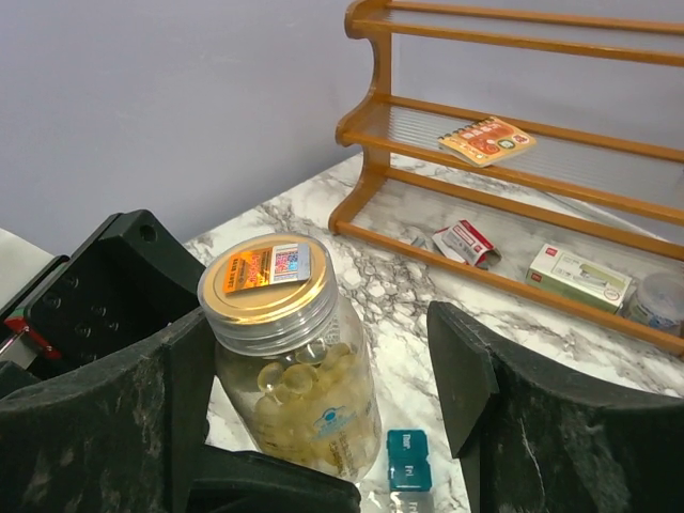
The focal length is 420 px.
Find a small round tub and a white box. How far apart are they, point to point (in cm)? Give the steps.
Small round tub: at (657, 300), depth ≈ 47.8 cm
White box: at (576, 276), depth ≈ 52.7 cm
Gap in the image plane ≈ 7.3 cm
Depth gap = 52.7 - 47.8 = 4.9 cm
Straight-line distance = √(gap in the image plane² + depth gap²) = √(7.3² + 4.9²) = 8.8 cm
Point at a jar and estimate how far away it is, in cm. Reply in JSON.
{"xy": [286, 354], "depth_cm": 11.8}
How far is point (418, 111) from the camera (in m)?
0.628
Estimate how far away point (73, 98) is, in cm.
52.6
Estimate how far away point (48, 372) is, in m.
0.144
